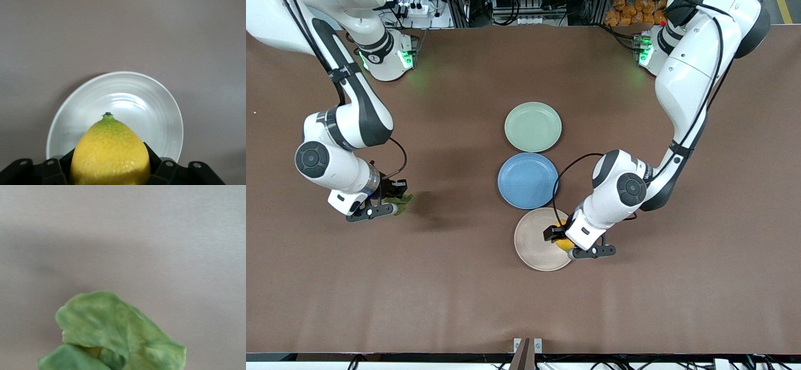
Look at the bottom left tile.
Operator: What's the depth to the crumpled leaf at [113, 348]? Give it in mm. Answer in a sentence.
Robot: The depth of the crumpled leaf at [113, 348] is 143 mm.
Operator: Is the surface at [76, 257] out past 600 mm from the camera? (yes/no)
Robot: no
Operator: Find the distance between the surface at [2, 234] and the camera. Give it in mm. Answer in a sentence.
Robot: From where the picture was taken, the surface at [2, 234] is about 261 mm away.
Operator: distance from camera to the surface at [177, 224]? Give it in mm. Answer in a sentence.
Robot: Looking through the camera, the surface at [177, 224] is about 251 mm away.
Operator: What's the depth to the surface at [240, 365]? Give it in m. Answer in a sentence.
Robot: Seen from the camera, the surface at [240, 365] lies at a depth of 0.269 m.
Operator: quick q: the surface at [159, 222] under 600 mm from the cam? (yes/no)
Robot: yes
